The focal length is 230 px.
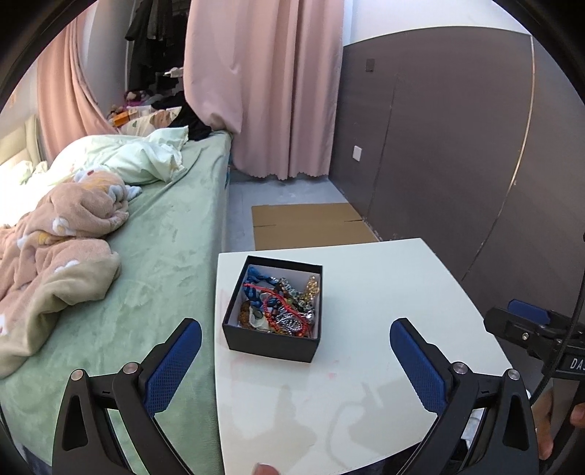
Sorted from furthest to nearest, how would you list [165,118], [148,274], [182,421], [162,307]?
1. [165,118]
2. [148,274]
3. [162,307]
4. [182,421]

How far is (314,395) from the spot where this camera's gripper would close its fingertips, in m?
0.15

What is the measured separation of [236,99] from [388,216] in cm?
120.2

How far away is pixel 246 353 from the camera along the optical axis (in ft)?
0.82

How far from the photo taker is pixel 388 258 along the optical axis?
1.337 ft

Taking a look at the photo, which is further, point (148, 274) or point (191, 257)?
point (191, 257)

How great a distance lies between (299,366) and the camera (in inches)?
9.62

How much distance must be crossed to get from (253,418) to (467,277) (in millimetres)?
799

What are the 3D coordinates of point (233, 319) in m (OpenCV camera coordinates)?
(-0.071, 0.076, 0.250)

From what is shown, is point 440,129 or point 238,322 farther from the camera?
point 440,129

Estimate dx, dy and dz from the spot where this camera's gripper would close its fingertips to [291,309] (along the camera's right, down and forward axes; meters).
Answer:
(-0.003, 0.030, 0.127)

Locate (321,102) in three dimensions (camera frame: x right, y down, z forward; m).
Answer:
(0.189, -1.066, 1.310)

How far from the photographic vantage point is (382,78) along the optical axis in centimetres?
87.2

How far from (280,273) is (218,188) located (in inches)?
18.22

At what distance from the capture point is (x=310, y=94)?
127.0cm

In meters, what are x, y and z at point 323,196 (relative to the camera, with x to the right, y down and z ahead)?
(0.214, -0.420, 1.584)

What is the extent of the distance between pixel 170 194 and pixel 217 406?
57.7 centimetres

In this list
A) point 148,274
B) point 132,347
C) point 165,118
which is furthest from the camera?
point 165,118

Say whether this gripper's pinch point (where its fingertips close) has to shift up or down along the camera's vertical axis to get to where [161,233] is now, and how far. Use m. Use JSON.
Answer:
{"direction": "up", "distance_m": 0.079}

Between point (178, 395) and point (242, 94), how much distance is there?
1613 mm

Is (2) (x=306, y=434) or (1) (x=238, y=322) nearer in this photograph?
(2) (x=306, y=434)

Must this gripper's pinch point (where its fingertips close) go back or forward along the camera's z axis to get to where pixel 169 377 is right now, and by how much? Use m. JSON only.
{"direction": "back", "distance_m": 0.061}

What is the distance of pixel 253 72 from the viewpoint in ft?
3.62

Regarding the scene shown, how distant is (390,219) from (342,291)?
89.2 cm

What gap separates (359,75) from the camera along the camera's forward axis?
105.5cm

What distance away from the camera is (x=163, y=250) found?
382 millimetres

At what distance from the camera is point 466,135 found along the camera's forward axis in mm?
532
